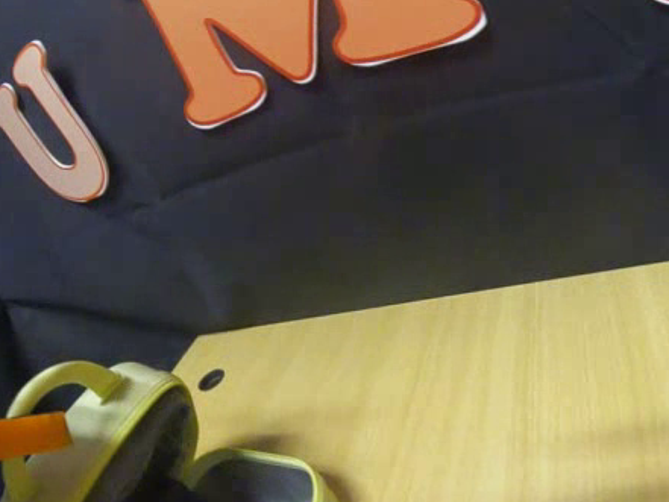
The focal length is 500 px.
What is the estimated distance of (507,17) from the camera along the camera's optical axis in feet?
1.367

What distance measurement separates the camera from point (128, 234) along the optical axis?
2.579 feet

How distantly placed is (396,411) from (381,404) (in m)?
0.028

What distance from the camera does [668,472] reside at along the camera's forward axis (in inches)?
12.27

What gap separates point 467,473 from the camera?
0.423 m

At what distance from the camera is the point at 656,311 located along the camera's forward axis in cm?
48.8

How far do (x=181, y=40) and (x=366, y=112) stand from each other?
0.842 ft

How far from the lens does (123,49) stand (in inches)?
21.75

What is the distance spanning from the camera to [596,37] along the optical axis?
0.397 metres

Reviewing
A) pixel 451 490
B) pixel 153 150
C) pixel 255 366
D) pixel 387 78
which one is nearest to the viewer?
pixel 451 490

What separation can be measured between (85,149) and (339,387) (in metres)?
0.562

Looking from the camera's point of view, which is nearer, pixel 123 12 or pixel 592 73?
pixel 592 73

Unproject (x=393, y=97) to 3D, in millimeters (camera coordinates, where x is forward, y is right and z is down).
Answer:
(515, 57, -193)

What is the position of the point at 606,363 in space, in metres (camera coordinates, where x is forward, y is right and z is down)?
(0.460, 0.293, 0.136)

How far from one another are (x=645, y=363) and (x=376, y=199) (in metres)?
0.391

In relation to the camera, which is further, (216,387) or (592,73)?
(216,387)

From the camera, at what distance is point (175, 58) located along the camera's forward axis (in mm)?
547
